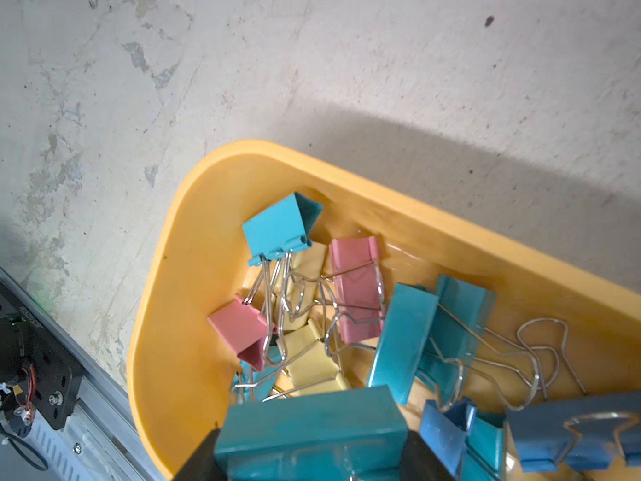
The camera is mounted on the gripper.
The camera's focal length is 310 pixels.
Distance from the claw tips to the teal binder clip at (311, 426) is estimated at 18 mm.
